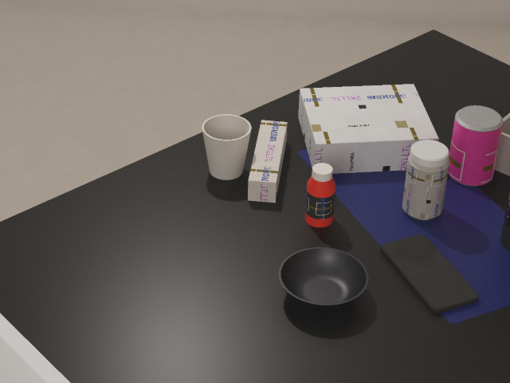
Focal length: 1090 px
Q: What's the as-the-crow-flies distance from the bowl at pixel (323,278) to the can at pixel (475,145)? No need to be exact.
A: The distance is about 1 foot.
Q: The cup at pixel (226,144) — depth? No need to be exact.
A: Roughly 6 feet.
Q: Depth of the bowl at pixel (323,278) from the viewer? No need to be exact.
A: Roughly 5 feet.
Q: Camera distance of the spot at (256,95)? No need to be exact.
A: Somewhere near 12 feet.
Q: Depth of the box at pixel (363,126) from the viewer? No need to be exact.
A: Close to 6 feet.
